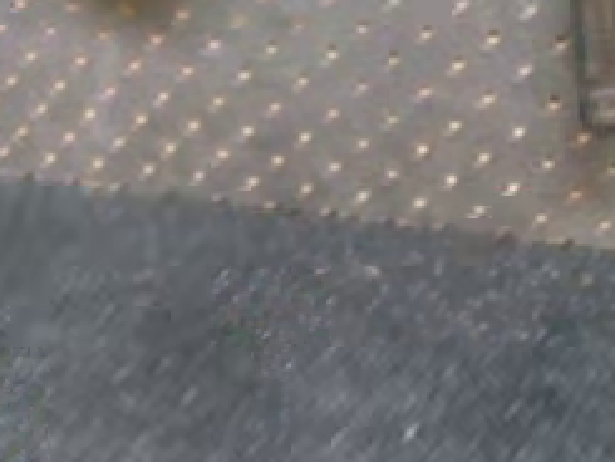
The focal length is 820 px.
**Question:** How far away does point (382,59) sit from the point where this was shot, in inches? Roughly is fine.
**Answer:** 13

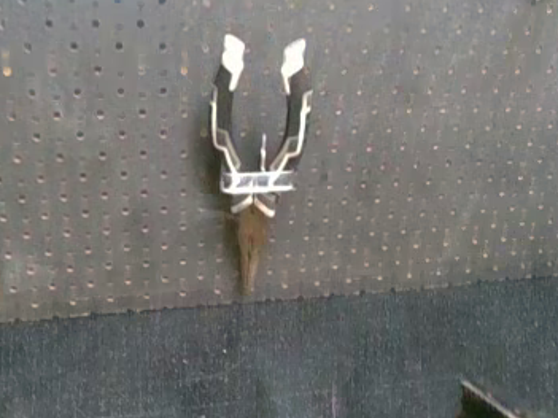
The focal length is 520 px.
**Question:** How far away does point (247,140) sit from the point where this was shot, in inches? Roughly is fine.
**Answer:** 13

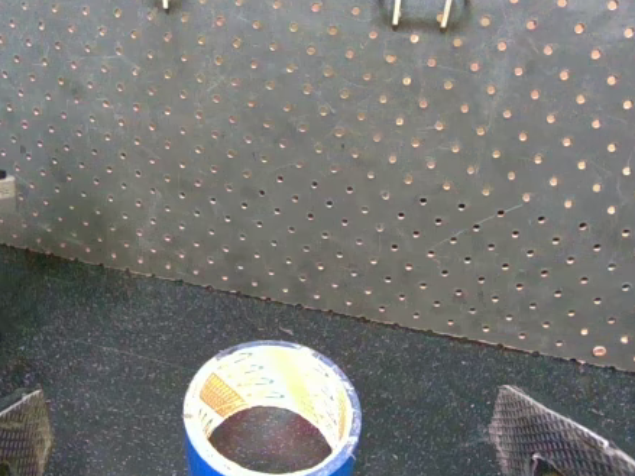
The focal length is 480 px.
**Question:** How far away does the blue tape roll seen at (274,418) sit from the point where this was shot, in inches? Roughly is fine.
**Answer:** 11

